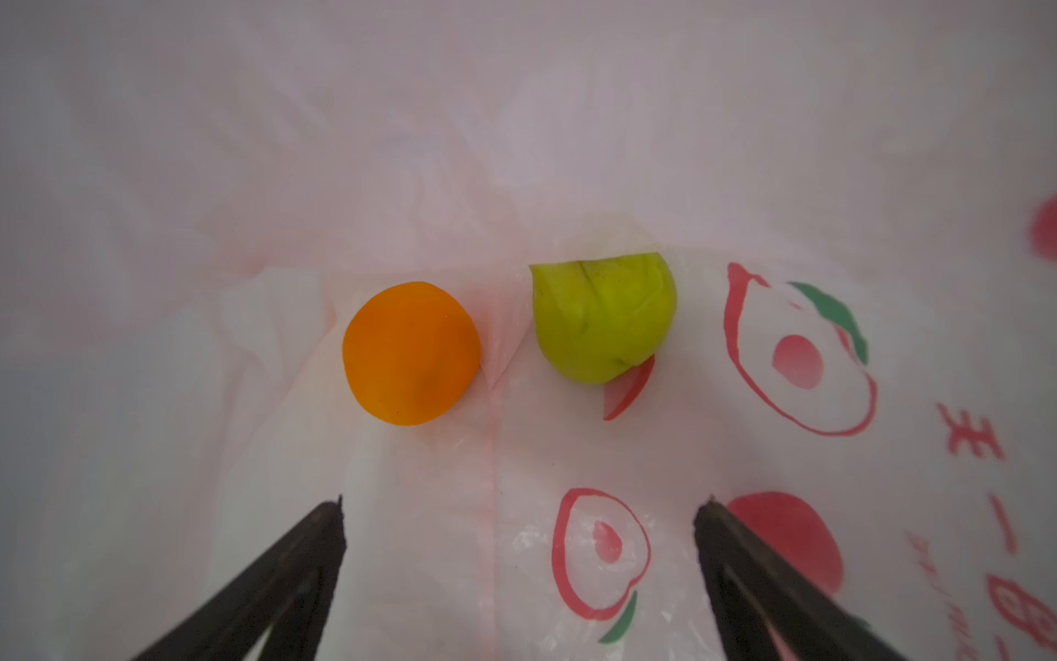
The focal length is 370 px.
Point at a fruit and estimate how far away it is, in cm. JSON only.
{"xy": [603, 304], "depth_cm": 16.4}
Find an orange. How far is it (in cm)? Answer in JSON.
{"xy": [413, 342], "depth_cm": 18.6}
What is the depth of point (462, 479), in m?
0.213
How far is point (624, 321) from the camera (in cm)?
16.3
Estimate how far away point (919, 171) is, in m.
0.180
